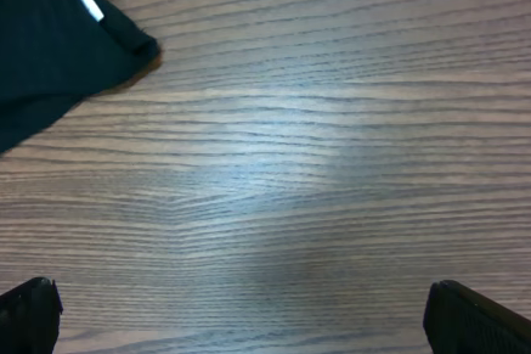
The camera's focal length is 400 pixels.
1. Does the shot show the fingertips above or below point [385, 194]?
below
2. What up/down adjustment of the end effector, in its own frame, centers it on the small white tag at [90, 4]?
up: 53 millimetres
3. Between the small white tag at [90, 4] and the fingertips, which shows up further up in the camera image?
the small white tag at [90, 4]
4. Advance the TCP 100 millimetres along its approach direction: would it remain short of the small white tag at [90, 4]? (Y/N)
Y
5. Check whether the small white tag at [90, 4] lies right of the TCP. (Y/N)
N
